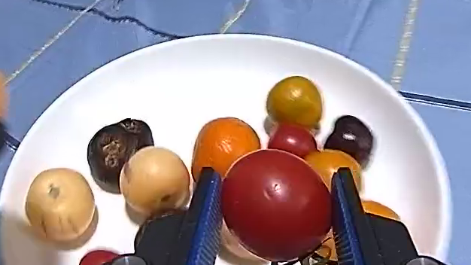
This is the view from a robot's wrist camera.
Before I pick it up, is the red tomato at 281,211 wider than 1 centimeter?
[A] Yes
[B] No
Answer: A
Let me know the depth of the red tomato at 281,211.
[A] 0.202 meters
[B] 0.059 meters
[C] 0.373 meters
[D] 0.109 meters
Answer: D
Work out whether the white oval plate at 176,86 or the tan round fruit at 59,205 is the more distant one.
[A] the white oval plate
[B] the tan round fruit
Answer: A
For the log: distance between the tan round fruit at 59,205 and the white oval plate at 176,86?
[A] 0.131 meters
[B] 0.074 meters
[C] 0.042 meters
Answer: A
